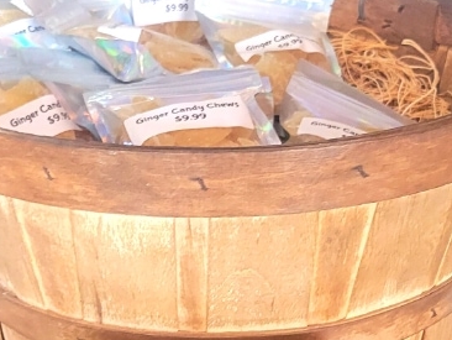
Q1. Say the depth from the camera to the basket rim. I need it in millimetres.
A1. 798

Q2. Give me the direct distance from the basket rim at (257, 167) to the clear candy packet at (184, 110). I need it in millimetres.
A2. 131

